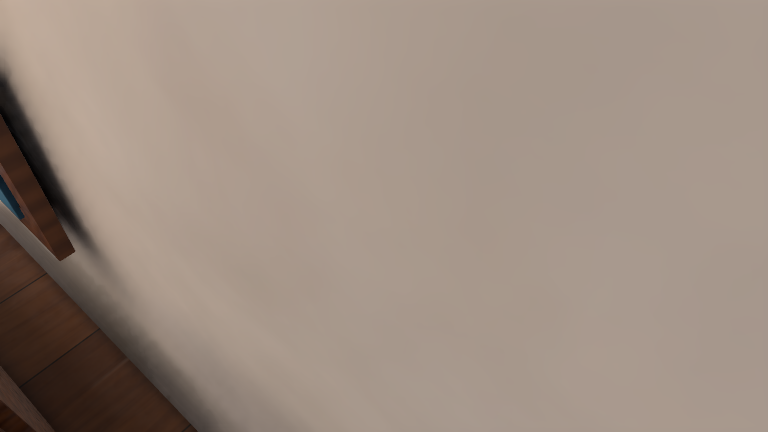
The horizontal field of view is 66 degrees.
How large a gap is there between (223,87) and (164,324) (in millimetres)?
734

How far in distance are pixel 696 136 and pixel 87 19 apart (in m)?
0.45

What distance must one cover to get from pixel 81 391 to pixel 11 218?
519 mm

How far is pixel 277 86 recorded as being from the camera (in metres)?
0.33

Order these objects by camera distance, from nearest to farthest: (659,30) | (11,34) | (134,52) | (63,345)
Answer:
(659,30), (134,52), (11,34), (63,345)

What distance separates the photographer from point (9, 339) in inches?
67.23

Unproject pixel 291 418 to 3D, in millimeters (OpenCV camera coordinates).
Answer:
(-123, 269, 779)

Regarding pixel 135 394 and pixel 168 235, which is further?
pixel 135 394

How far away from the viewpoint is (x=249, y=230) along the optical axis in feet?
1.60

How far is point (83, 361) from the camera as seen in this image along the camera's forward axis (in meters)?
1.69

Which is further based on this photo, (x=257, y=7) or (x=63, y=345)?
(x=63, y=345)

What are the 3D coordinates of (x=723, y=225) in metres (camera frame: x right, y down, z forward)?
(0.114, 0.003, 0.198)

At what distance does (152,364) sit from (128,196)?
876 mm

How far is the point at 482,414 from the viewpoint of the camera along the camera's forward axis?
0.40 m

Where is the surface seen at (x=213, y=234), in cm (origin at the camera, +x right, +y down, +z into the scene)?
(-16.2, 1.8, 55.6)

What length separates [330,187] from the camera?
358mm

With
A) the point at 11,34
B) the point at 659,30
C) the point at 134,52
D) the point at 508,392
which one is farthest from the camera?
the point at 11,34

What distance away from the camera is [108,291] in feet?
3.98

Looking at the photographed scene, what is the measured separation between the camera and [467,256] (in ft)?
1.00

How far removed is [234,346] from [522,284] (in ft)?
1.82

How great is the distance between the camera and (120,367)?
1.69 meters

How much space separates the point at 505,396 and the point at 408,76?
0.21m

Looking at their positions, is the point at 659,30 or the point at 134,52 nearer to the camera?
the point at 659,30
